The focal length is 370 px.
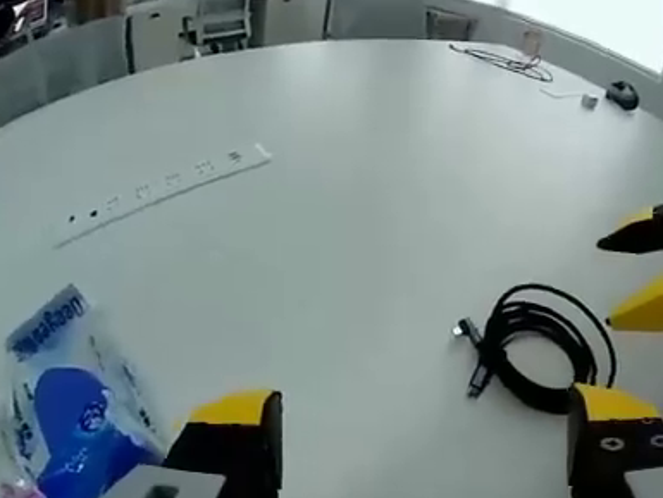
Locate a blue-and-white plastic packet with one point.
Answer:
(69, 419)

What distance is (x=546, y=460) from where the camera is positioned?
0.19 meters

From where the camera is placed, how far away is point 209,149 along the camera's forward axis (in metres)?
0.47

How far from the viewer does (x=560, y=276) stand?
1.048 ft

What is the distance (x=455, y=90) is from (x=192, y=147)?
1.931 feet

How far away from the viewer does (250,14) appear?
273.4cm

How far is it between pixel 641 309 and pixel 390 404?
0.17m

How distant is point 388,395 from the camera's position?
0.770 feet

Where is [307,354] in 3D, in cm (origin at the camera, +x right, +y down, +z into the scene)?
(-2.0, 7.6, 25.9)

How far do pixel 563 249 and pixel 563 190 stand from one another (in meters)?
0.15

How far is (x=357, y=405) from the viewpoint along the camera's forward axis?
230 mm

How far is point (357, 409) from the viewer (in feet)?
0.75

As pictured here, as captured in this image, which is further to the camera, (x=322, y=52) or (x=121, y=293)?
(x=322, y=52)

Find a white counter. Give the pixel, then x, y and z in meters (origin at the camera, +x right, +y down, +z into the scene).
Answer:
[381, 169], at (0.061, -0.100, 0.449)

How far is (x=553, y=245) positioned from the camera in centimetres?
35.5

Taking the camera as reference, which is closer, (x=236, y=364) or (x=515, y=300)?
(x=236, y=364)

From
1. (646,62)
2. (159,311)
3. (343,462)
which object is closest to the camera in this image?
(343,462)

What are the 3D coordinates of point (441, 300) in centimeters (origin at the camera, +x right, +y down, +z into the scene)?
(9.3, 4.5, 29.7)

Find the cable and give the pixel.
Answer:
(539, 348)

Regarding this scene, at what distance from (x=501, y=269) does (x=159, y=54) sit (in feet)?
10.03
